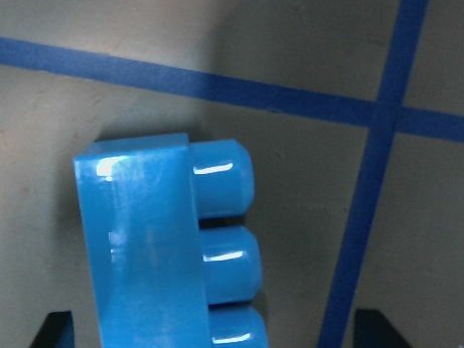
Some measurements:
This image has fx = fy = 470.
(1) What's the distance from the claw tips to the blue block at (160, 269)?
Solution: 2.7 cm
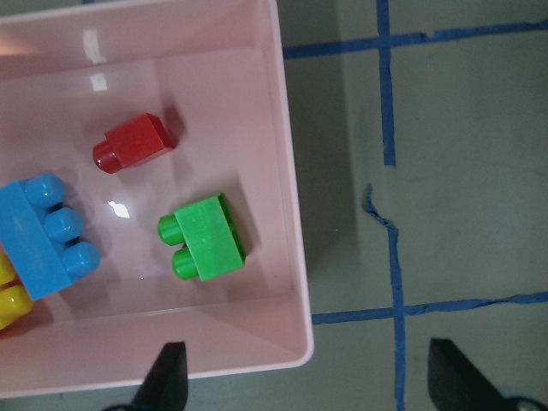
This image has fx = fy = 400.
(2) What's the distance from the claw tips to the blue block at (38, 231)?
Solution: 26.3 cm
